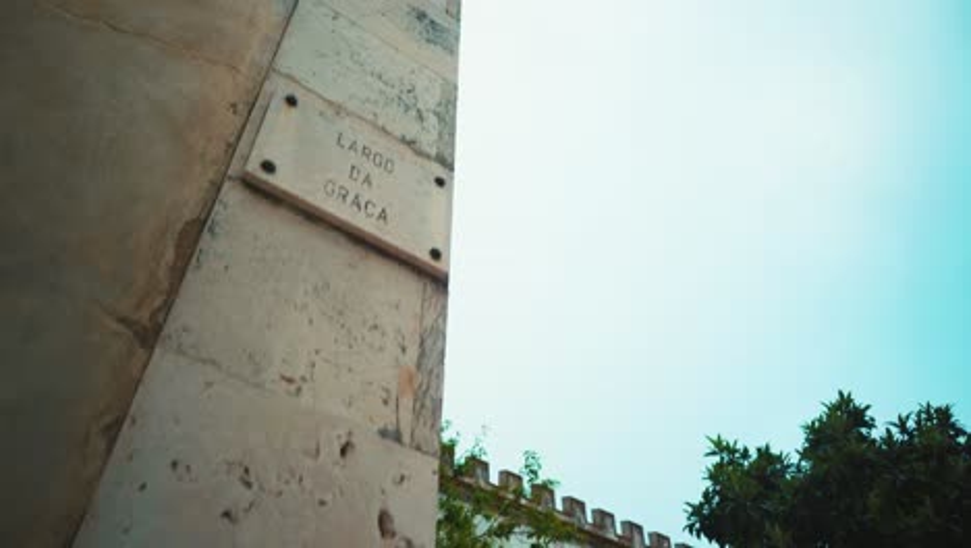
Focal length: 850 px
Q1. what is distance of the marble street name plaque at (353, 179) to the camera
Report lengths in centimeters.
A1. The range from the camera to the marble street name plaque at (353, 179) is 175.1 centimeters.

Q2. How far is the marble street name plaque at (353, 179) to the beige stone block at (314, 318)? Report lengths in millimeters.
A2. As the crow flies, the marble street name plaque at (353, 179) to the beige stone block at (314, 318) is 362 millimeters.

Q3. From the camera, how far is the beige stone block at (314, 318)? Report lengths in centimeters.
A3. Along the camera's viewing axis, the beige stone block at (314, 318) is 151.8 centimeters out.

